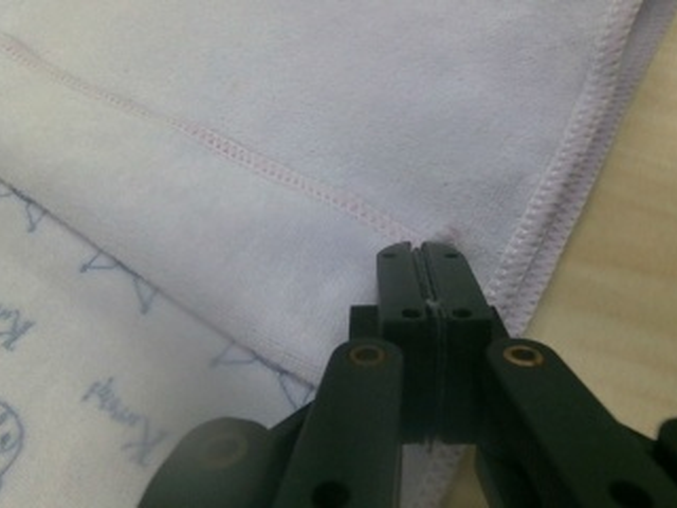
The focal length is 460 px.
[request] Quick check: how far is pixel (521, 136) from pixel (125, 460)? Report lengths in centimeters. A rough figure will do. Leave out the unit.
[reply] 13
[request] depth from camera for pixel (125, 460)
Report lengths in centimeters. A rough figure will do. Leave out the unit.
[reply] 10
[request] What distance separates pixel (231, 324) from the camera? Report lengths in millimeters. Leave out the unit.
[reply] 124
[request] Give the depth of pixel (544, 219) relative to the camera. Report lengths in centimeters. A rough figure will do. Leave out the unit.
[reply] 11
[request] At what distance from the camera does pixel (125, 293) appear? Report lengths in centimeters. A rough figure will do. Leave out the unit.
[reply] 14
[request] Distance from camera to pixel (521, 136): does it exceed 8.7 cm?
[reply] Yes
